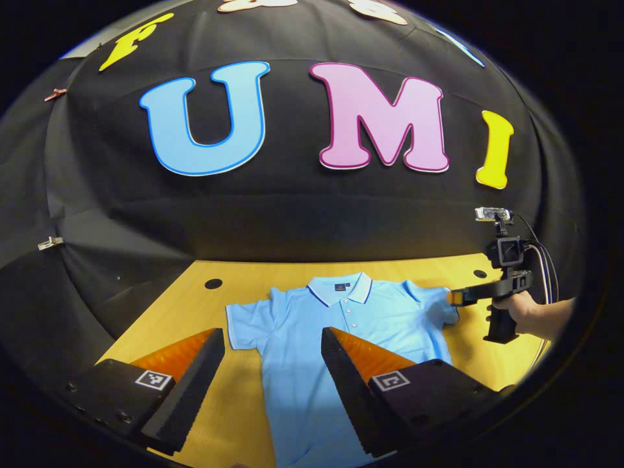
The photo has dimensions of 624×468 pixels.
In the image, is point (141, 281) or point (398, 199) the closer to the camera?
point (398, 199)

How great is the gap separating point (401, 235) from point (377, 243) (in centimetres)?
7.7

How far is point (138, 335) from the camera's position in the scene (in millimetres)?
298

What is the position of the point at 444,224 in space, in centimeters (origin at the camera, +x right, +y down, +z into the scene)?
(40.8, -3.4, 54.8)

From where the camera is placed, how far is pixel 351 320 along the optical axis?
1.363ft

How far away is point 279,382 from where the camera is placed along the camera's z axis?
0.254m

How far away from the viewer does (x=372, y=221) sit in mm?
539

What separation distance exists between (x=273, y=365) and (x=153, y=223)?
54.7cm

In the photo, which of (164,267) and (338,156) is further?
(164,267)

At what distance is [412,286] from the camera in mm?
499

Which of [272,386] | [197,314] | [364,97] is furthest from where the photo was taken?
[197,314]

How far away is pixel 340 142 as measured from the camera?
412 mm

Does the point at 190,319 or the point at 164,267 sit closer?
the point at 190,319

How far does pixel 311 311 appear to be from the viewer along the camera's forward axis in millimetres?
457

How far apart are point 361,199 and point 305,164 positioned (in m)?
0.162

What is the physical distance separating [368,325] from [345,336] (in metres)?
0.311

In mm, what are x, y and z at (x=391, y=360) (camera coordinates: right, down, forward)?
(49, 80, 93)

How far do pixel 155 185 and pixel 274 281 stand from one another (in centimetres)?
44.7

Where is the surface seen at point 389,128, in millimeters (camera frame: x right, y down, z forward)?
(184, -267, 396)

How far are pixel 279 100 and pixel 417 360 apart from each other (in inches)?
25.00

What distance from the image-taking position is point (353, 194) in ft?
1.598

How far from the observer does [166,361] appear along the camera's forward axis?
7.4 cm

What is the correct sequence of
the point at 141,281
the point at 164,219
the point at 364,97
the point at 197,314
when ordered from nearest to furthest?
the point at 364,97 < the point at 197,314 < the point at 164,219 < the point at 141,281
